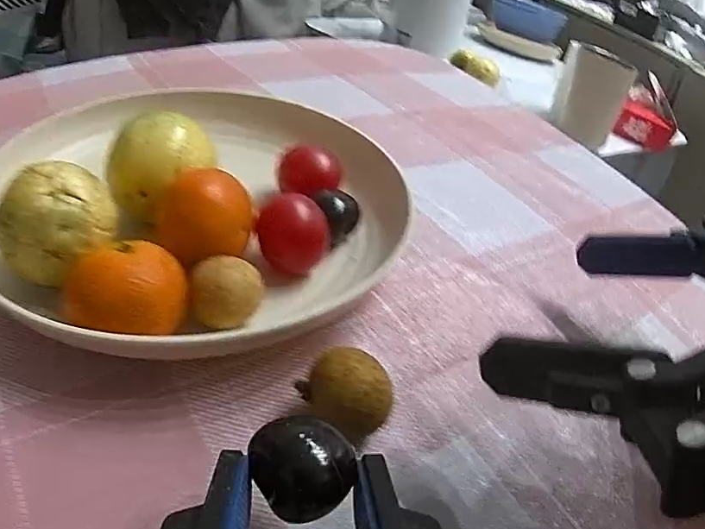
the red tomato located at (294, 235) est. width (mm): 34
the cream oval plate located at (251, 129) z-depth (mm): 320
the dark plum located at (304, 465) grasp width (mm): 23
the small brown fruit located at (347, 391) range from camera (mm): 170
